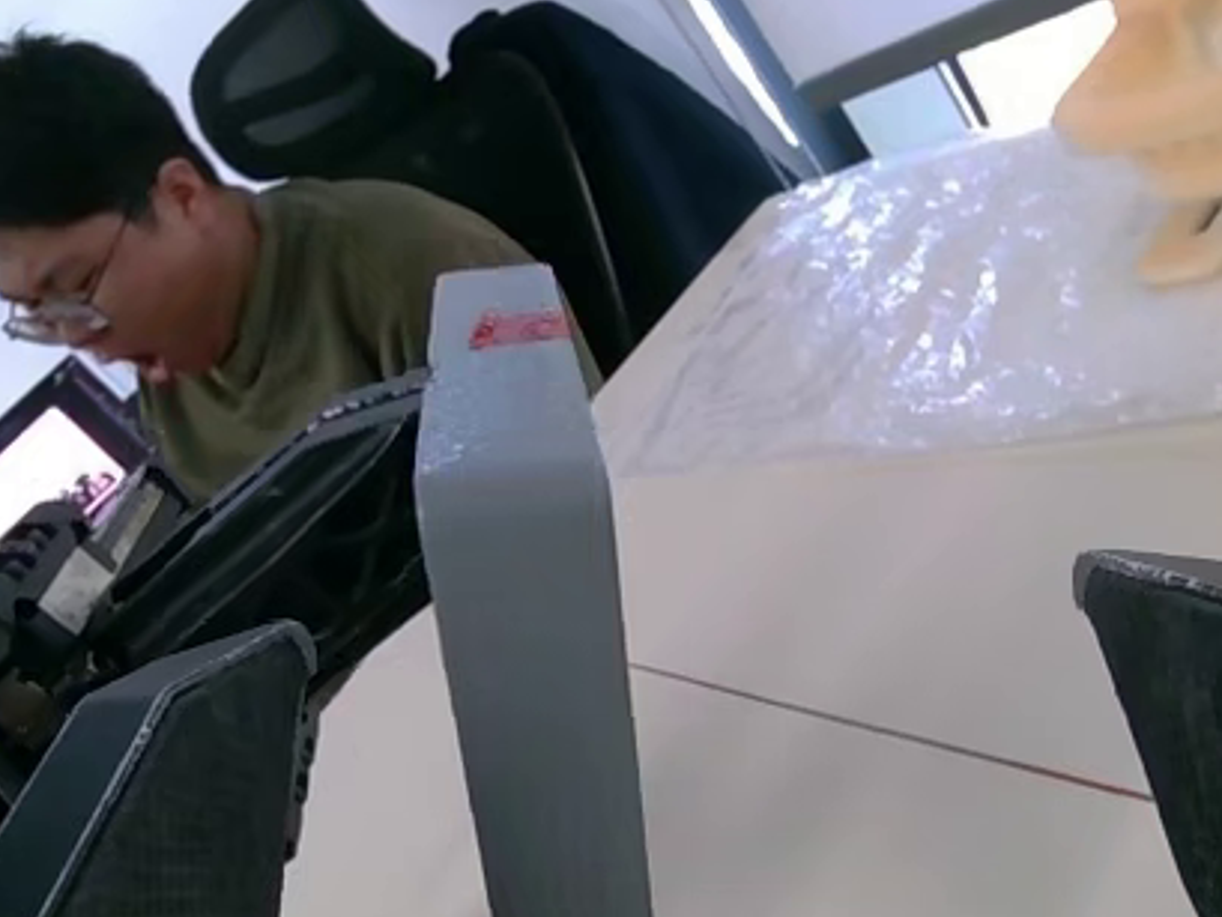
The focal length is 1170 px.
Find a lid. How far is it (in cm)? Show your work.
Location: (533, 751)
Edge pixels: (452, 701), (628, 669)
Apparent size = sqrt((628 - 452)**2 + (701 - 669)**2) = 179 px
Actual size ~ 1.5 cm
Distance from the camera = focal length * actual size / apparent size = 1170 * 1.5 / 179 = 9.8 cm
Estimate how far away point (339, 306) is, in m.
0.978
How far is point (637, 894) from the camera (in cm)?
10.9
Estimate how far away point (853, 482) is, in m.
0.488
